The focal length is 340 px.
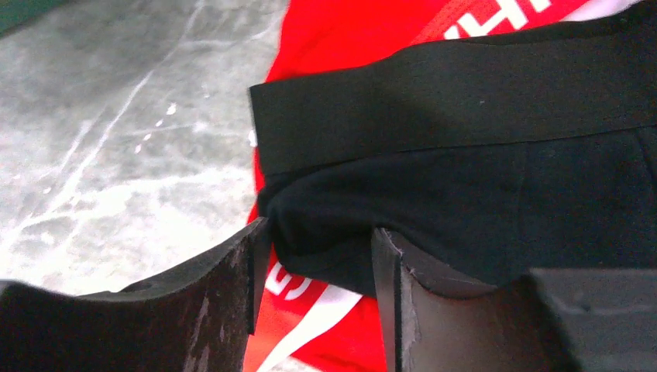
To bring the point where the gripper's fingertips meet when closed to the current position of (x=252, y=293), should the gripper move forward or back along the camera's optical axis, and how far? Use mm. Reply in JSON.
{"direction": "back", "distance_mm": 31}

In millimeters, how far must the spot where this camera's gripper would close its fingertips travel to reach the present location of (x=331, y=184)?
23

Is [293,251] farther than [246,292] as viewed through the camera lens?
Yes

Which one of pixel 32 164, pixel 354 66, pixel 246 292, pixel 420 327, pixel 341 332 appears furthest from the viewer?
pixel 32 164

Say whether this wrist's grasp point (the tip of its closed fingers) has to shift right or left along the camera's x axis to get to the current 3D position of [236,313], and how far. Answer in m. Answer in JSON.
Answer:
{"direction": "left", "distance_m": 0.023}

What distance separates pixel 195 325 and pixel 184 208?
0.129m

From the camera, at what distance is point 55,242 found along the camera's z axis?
20.2 centimetres

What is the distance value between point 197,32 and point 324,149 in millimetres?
103

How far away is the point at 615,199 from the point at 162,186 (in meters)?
0.209

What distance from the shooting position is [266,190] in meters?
0.145

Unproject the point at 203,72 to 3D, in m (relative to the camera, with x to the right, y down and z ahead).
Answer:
(-0.070, -0.060, 0.178)

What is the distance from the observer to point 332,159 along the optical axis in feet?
0.451

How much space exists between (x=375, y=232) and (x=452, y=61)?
0.232 feet

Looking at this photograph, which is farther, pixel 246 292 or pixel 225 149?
pixel 225 149

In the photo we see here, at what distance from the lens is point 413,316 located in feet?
0.233

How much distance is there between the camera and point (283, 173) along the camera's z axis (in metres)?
0.143

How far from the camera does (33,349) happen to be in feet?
0.120

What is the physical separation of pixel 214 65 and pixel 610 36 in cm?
17.4

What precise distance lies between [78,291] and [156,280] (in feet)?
0.541

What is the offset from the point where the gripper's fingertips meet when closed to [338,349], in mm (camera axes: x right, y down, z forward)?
(8, 64, 19)

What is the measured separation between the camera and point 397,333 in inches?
3.47

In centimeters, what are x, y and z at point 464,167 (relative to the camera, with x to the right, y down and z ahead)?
(4.9, -0.7, 12.6)

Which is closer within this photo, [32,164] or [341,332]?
[341,332]

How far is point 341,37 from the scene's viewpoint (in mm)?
139

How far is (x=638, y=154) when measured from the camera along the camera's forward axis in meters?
0.117

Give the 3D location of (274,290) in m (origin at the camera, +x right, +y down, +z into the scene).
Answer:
(-0.028, 0.049, 0.155)

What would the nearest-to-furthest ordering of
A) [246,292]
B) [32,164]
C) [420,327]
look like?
[420,327] → [246,292] → [32,164]
